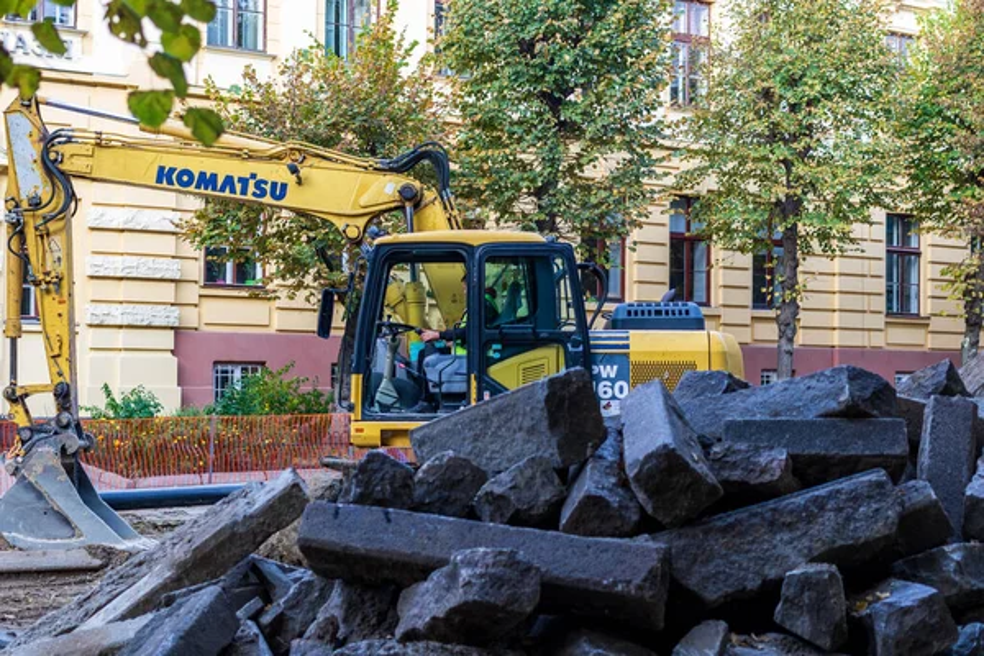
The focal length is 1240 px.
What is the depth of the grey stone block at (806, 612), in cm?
470.3
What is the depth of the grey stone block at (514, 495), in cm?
508.6
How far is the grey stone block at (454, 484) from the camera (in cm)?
525.0
